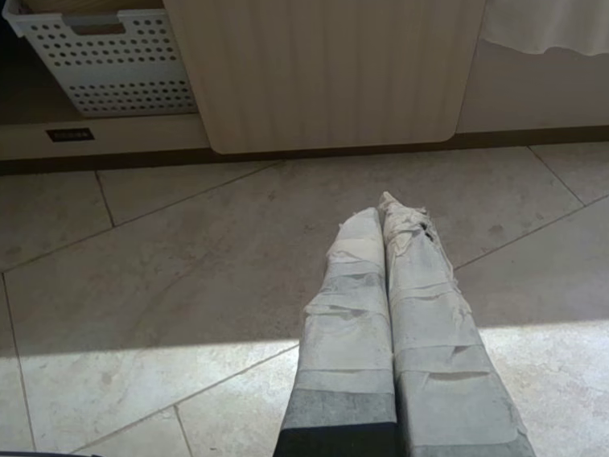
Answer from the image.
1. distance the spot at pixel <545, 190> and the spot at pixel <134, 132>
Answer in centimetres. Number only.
70.2
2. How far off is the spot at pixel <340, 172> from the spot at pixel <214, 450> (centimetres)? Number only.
49.9
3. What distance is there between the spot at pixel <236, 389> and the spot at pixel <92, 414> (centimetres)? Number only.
20.0
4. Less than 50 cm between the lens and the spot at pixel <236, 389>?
no
